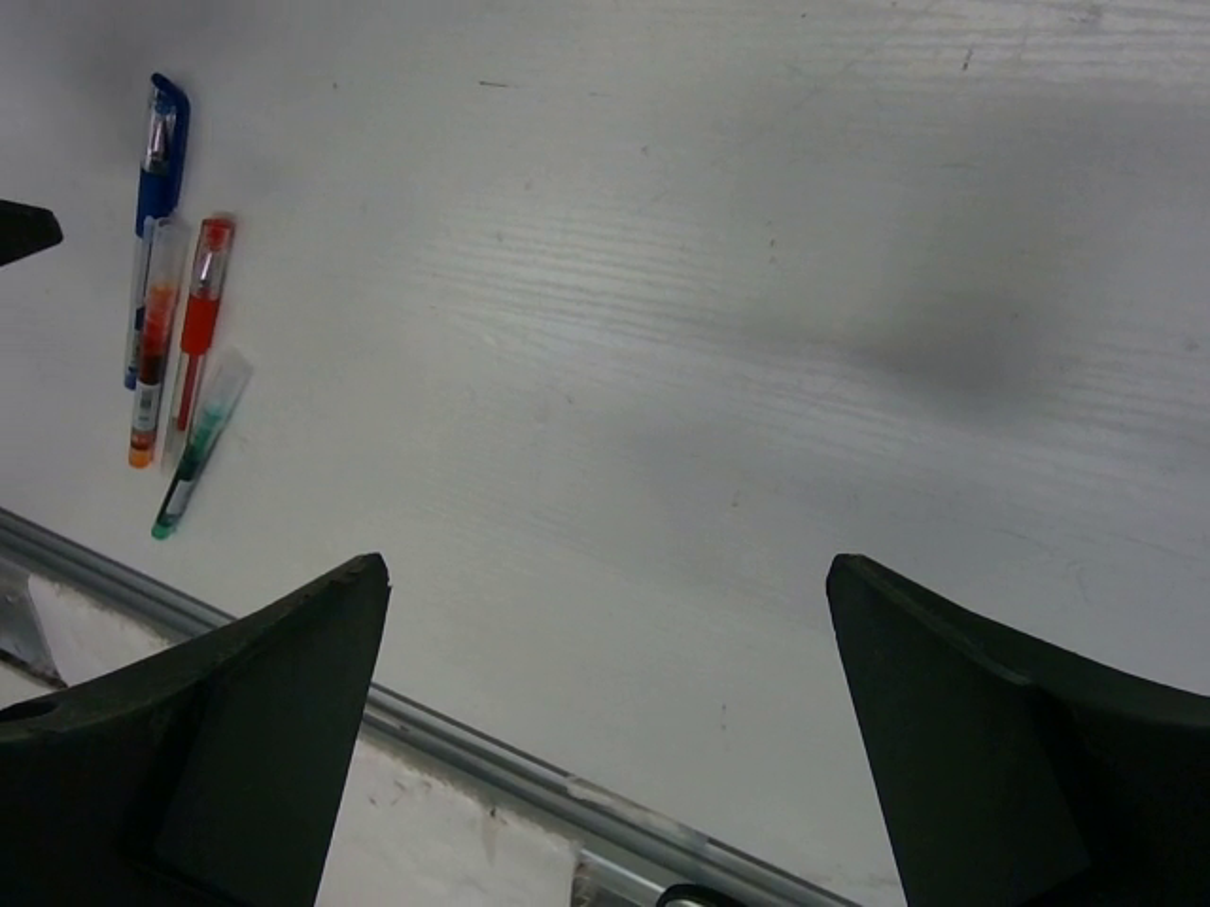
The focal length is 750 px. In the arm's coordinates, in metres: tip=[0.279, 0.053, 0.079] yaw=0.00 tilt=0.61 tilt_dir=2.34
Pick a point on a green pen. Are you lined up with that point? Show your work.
Green pen: at (229, 382)
Where the gripper would land if it went straight down: (741, 423)
Offset right in the picture ≈ -0.224 m
Offset up in the picture ≈ -0.015 m, after correcting for the viewing angle (in raw pixels, the point is above the landing spot)
Picture right, in the arm's axes = (cos(yaw), sin(yaw)) = (cos(0.00), sin(0.00)) = (1.000, 0.000)
Picture up, in the arm's axes = (-sin(yaw), cos(yaw)) = (0.000, 1.000)
Move = offset right × picture right + offset up × picture up = -0.224 × (1.000, 0.000) + (-0.015) × (0.000, 1.000) = (-0.224, -0.015) m
Goal = tip + move = (0.279, 0.053) + (-0.224, -0.015) = (0.055, 0.038) m
Distance to move = √((-0.224)² + (-0.015)²) = 0.225 m
Lined up (within 0.02 m)? 0.225 ≥ 0.02, so no
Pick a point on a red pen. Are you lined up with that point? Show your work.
Red pen: at (216, 235)
Where the gripper would land if it went straight down: (741, 423)
Offset right in the picture ≈ -0.210 m
Offset up in the picture ≈ 0.047 m
Picture right, in the arm's axes = (cos(yaw), sin(yaw)) = (cos(0.00), sin(0.00)) = (1.000, 0.000)
Picture up, in the arm's axes = (-sin(yaw), cos(yaw)) = (0.000, 1.000)
Move = offset right × picture right + offset up × picture up = -0.210 × (1.000, 0.000) + 0.047 × (0.000, 1.000) = (-0.210, 0.047) m
Goal = tip + move = (0.279, 0.053) + (-0.210, 0.047) = (0.069, 0.100) m
Distance to move = √((-0.210)² + 0.047²) = 0.215 m
Lined up (within 0.02 m)? 0.215 ≥ 0.02, so no
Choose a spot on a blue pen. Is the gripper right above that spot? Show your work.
Blue pen: at (161, 169)
Where the gripper would land if it went straight down: (741, 423)
Offset right in the picture ≈ -0.232 m
Offset up in the picture ≈ 0.070 m
Picture right, in the arm's axes = (cos(yaw), sin(yaw)) = (cos(0.00), sin(0.00)) = (1.000, 0.000)
Picture up, in the arm's axes = (-sin(yaw), cos(yaw)) = (0.000, 1.000)
Move = offset right × picture right + offset up × picture up = -0.232 × (1.000, 0.000) + 0.070 × (0.000, 1.000) = (-0.232, 0.070) m
Goal = tip + move = (0.279, 0.053) + (-0.232, 0.070) = (0.047, 0.123) m
Distance to move = √((-0.232)² + 0.070²) = 0.242 m
Lined up (within 0.02 m)? 0.242 ≥ 0.02, so no
